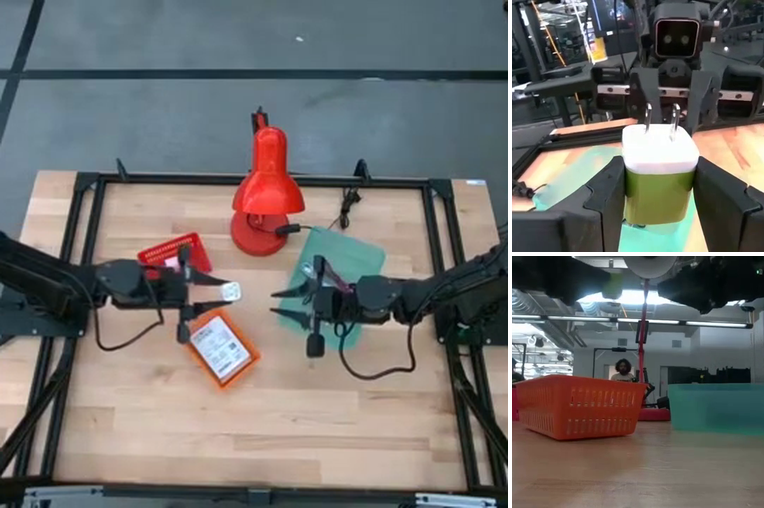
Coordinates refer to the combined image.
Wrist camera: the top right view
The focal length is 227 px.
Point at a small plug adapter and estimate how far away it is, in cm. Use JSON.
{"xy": [660, 171], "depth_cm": 9.2}
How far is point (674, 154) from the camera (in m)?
0.093
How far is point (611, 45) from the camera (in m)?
1.273
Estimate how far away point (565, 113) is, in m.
2.203
